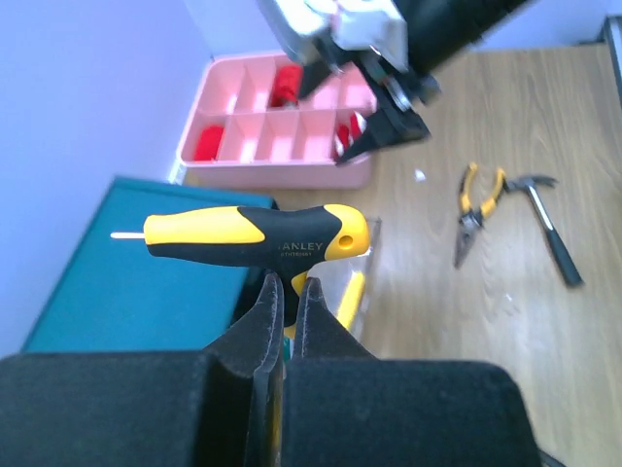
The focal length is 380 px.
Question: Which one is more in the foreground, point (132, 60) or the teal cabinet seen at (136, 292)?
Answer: The teal cabinet seen at (136, 292).

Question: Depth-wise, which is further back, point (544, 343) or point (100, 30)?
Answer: Point (100, 30).

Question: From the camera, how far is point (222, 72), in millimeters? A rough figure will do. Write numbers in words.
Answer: Six hundred ninety-one millimetres.

